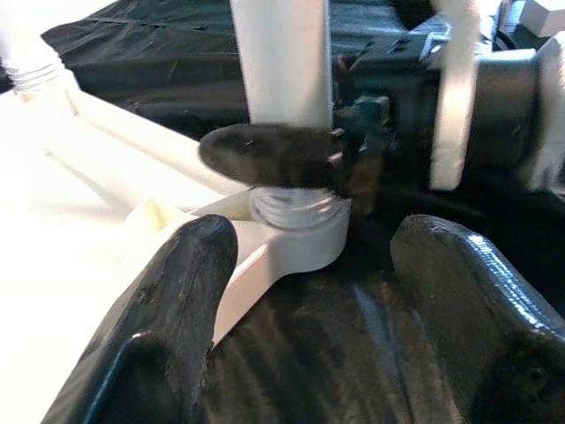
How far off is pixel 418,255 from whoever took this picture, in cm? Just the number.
8.7
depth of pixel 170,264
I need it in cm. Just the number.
6.8
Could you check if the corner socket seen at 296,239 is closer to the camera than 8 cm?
no
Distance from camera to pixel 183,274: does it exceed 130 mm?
no
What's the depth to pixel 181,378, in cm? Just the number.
6.2
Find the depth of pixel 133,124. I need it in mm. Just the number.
225
